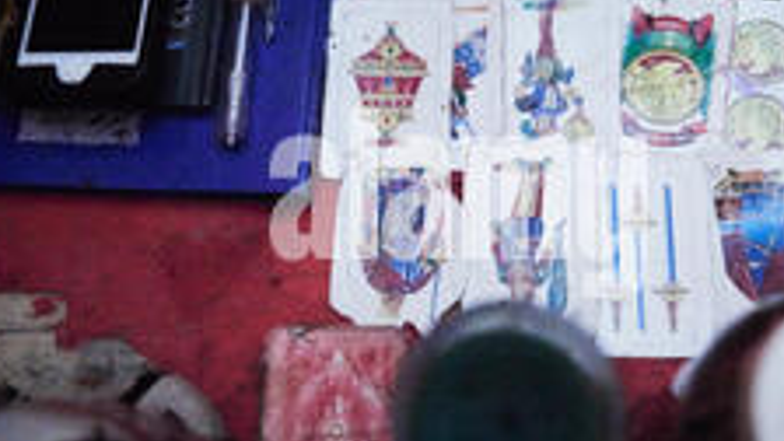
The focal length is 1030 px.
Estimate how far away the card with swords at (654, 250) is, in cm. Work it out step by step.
Edge pixels: (645, 146), (644, 358)
Physical size ~ 9.8 cm
Apparent size = sqrt((645 - 644)**2 + (358 - 146)**2) = 212 px
Distance from the camera = focal length * physical size / apparent size = 1030 * 9.8 / 212 = 47.6 cm
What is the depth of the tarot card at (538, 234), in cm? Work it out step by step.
Edge pixels: (536, 140), (536, 305)
Physical size ~ 7.8 cm
Apparent size = 305 - 140 = 165 px
Distance from the camera = focal length * physical size / apparent size = 1030 * 7.8 / 165 = 48.7 cm
